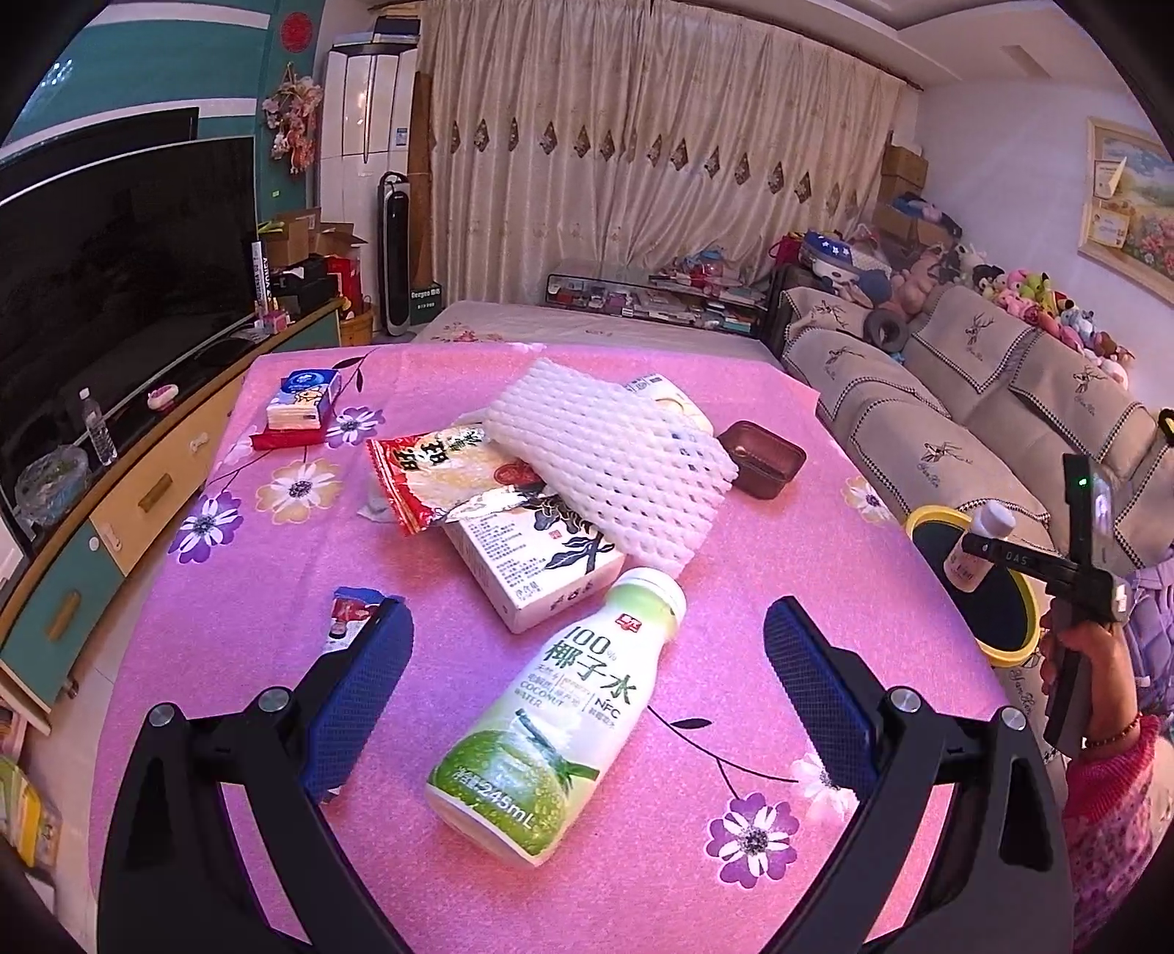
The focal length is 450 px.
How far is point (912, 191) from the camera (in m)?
1.799
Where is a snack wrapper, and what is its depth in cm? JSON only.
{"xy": [434, 472], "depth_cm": 25.7}
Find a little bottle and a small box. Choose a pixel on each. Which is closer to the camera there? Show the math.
Little bottle: pixel (515, 783), depth ~ 12.3 cm
Small box: pixel (536, 561), depth ~ 23.0 cm
Comparison: 12.3 < 23.0
Answer: little bottle
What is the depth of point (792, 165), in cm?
203.5
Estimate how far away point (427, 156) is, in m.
2.129
